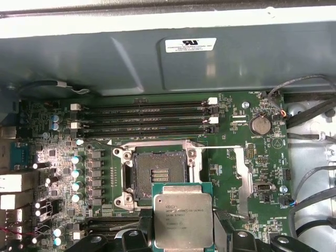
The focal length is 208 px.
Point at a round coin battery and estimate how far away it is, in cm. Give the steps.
Pixel: (258, 125)
Opposite edges: (253, 118), (267, 133)
Span in the image = √((267 − 253)² + (133 − 118)²) = 21 px
Physical span ≈ 2.2 cm
Depth = focal length × physical span ÷ span in the image = 208 × 2.2 ÷ 21 = 21.8 cm
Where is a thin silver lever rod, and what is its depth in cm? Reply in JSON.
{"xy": [223, 147], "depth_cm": 22.9}
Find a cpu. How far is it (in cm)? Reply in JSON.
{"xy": [183, 221], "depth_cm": 14.2}
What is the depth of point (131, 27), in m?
0.088
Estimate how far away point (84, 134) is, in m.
0.231
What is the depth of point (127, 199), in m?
0.224
